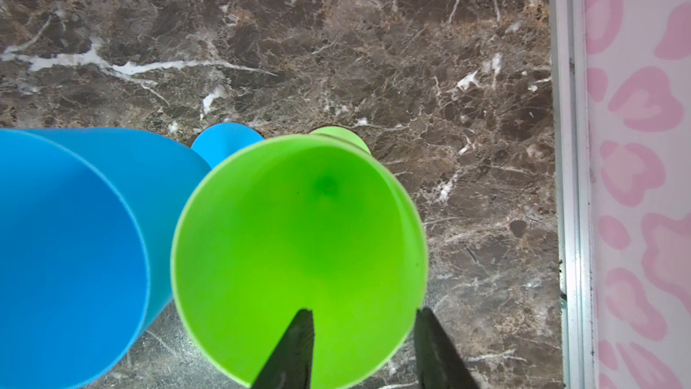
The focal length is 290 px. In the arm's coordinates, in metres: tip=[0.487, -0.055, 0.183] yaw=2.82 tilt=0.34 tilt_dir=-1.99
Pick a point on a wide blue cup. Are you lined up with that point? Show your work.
Wide blue cup: pixel (65, 202)
Spot straight below the gripper: (353, 194)
Error right in the image ~ -0.132 m
Error up in the image ~ 0.028 m (measured in the arm's xy plane; from this camera angle, the point appears below the landing spot)
Image right, in the arm's axes = (cos(yaw), sin(yaw)) = (cos(2.82), sin(2.82)) = (-0.949, 0.316)
Image up, in the arm's axes = (-sin(yaw), cos(yaw)) = (-0.316, -0.949)
Move = error right * image right + error up * image up = -0.132 * (-0.949, 0.316) + 0.028 * (-0.316, -0.949) = (0.116, -0.068) m
Goal = tip + move = (0.487, -0.055) + (0.116, -0.068) = (0.603, -0.123) m
Distance to move = sqrt(0.116**2 + (-0.068)**2) = 0.134 m
Lined up (within 0.02 m)? 0.134 >= 0.02, so no
